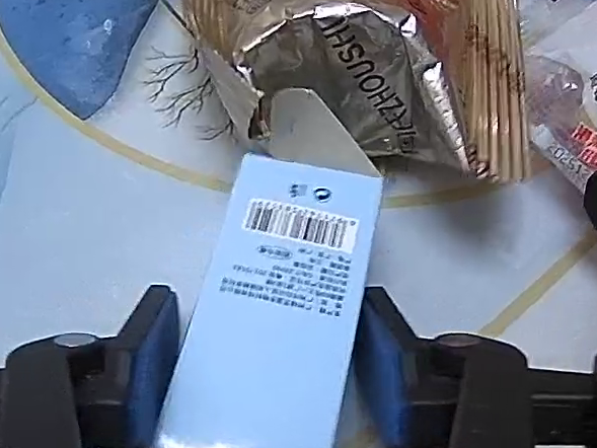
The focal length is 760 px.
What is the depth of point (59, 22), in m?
0.24
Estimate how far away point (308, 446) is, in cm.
11.7
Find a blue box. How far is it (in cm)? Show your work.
Pixel: (279, 318)
Edges: (203, 281), (357, 325)
Size in pixels = √((357 − 203)² + (325 − 281)²) = 160 px
Real size ≈ 2.9 cm
Distance = focal length × real size ÷ size in pixels = 760 × 2.9 ÷ 160 = 13.8 cm
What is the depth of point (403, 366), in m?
0.11
